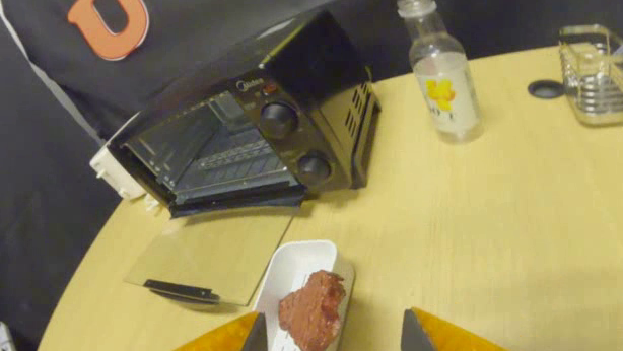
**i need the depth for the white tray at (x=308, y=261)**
0.312 metres

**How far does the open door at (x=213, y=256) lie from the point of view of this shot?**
0.438 metres

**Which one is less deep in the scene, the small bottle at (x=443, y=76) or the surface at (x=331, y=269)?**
The surface at (x=331, y=269)

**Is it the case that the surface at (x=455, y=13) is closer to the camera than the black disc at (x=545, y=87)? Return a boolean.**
False

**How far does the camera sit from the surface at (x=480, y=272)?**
0.234 metres

